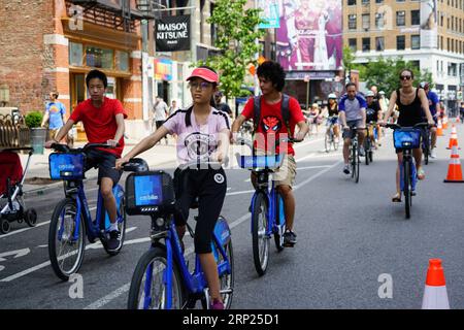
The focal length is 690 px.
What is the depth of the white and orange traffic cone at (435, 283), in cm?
413.3
